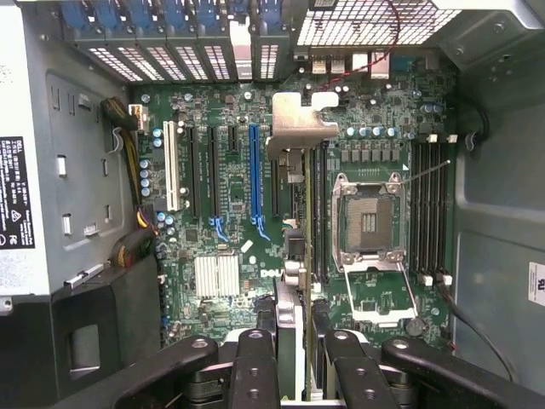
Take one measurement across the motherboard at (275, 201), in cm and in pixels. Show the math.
Real size ≈ 31.7 cm
Edges: (143, 200), (452, 203)
Apparent size = √((452 - 143)² + (203 - 200)²) = 309 px
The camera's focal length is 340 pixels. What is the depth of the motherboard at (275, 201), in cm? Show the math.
Depth = focal length × real size / apparent size = 340 × 31.7 / 309 = 34.9 cm
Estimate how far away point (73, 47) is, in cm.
22.8
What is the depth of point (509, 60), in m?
0.256
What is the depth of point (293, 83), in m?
0.330
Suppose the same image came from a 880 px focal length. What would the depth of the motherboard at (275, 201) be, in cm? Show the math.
Depth = focal length × real size / apparent size = 880 × 31.7 / 309 = 90.3 cm
